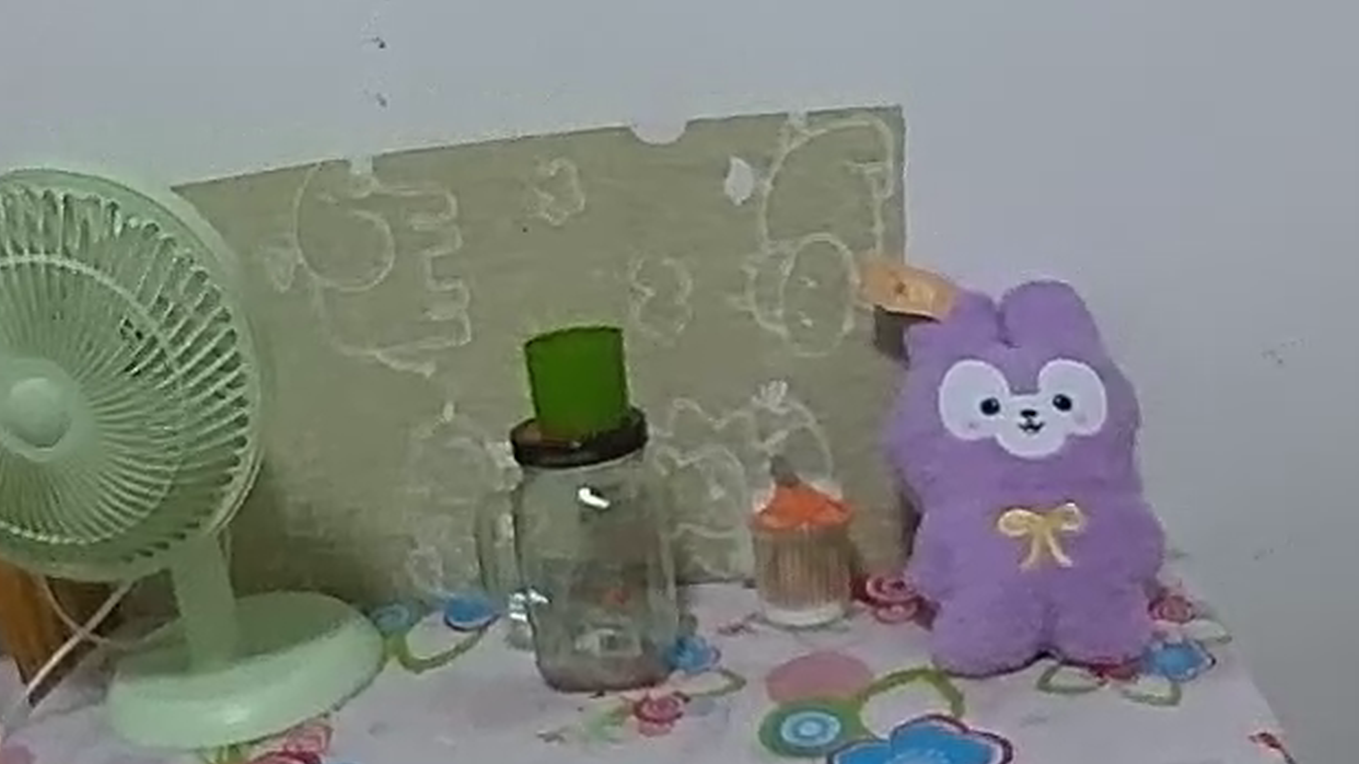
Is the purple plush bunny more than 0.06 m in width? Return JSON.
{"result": true}

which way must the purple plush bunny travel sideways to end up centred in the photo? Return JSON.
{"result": "left"}

